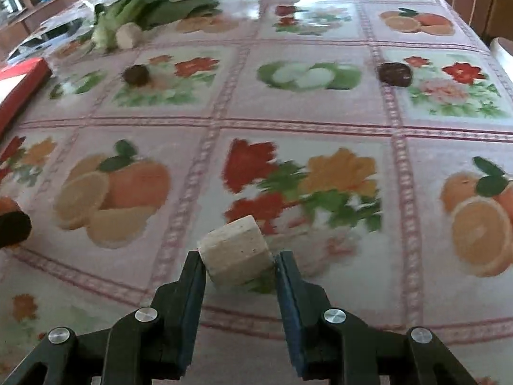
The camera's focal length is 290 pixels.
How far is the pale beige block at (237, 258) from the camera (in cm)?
12.4
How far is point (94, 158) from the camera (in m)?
0.198
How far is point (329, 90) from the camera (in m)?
0.202
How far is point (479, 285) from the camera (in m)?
0.098
